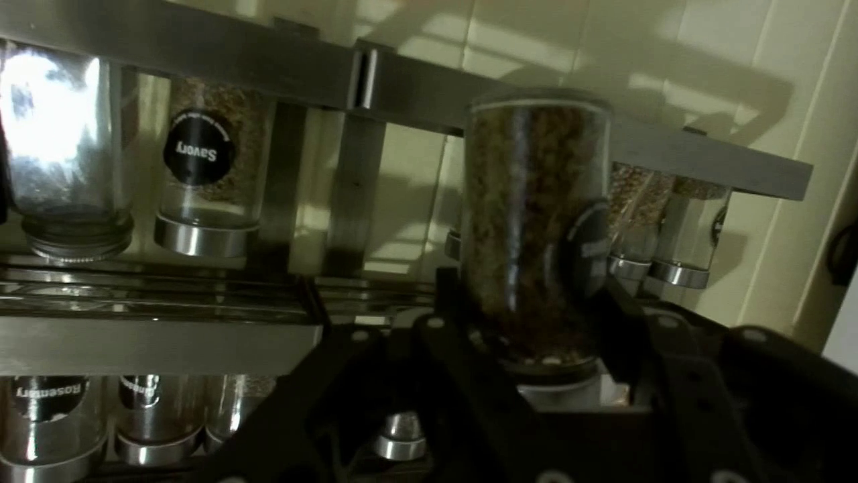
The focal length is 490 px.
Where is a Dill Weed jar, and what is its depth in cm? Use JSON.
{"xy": [534, 222], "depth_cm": 13.7}
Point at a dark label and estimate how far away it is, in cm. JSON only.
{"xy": [201, 145], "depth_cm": 20.6}
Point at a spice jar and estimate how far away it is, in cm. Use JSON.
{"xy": [222, 115], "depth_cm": 20.7}
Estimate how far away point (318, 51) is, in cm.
20.3
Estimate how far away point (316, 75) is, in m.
0.20
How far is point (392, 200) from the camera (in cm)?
31.9
